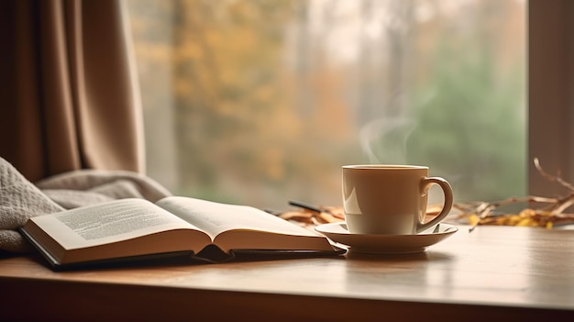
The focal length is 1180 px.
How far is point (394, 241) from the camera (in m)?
1.218
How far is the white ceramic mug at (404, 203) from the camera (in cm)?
123.5
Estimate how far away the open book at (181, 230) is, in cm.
120.3
